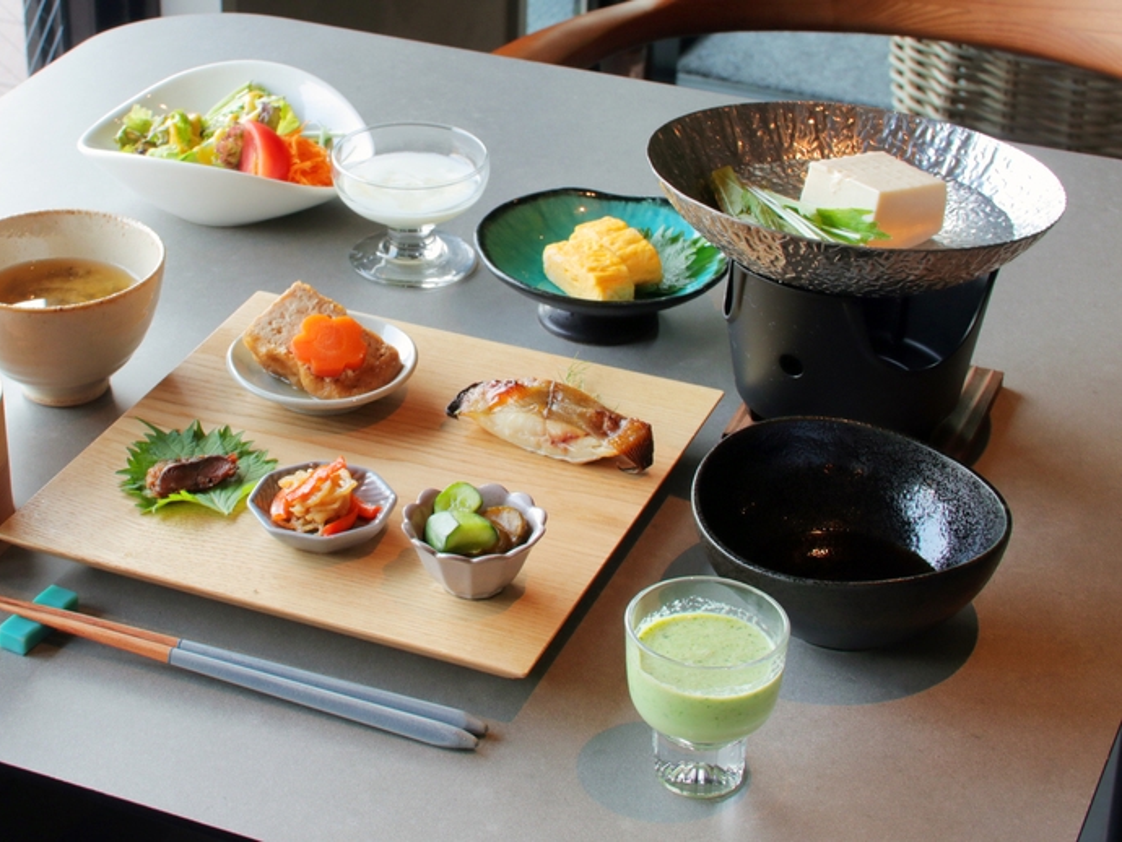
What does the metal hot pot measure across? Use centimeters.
Roughly 17.3cm.
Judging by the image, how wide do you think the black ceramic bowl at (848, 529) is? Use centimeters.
Roughly 13.9cm.
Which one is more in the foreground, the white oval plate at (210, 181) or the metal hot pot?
The metal hot pot.
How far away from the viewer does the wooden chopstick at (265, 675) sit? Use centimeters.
Roughly 81.6cm.
